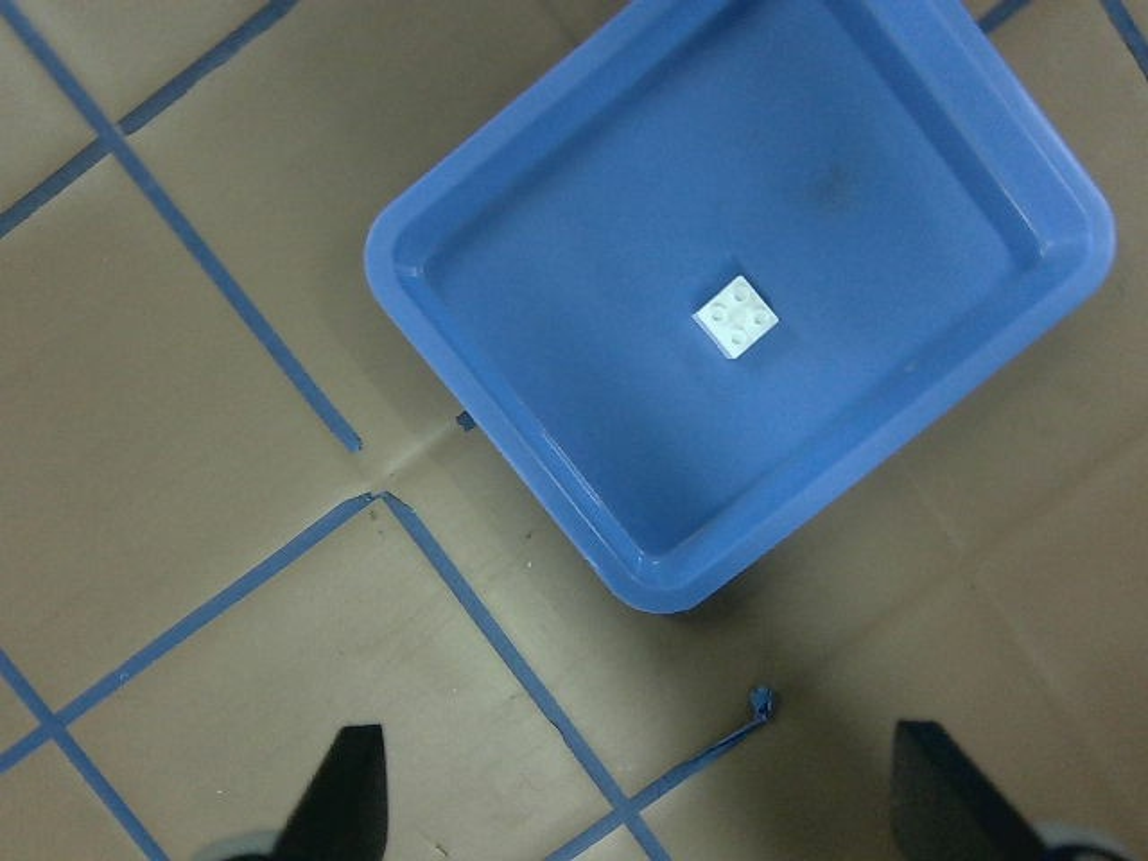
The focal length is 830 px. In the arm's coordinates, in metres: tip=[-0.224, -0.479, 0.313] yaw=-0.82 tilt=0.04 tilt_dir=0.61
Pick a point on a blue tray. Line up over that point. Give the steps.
Blue tray: at (847, 153)
Going straight down, the gripper lands at: (597, 500)
Offset right in the image: about 0.141 m
Offset up in the image: about 0.194 m
Image right, in the arm's axes = (cos(yaw), sin(yaw)) = (cos(-0.82), sin(-0.82)) = (0.682, -0.731)
Image up, in the arm's axes = (-sin(yaw), cos(yaw)) = (0.731, 0.682)
Move = offset right * image right + offset up * image up = 0.141 * (0.682, -0.731) + 0.194 * (0.731, 0.682) = (0.238, 0.029) m
Target = tip + move = (-0.224, -0.479) + (0.238, 0.029) = (0.014, -0.450) m
Length of the move = sqrt(0.238^2 + 0.029^2) = 0.240 m
Lined up already (within 0.02 m)? 0.240 >= 0.02, so no
